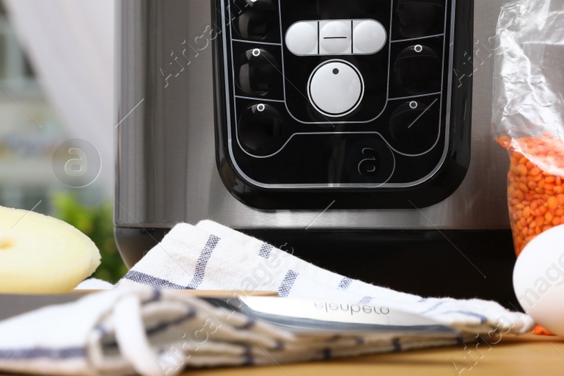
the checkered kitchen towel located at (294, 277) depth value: 0.67 m
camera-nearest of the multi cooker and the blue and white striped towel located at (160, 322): the blue and white striped towel
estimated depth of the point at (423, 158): 0.72 m
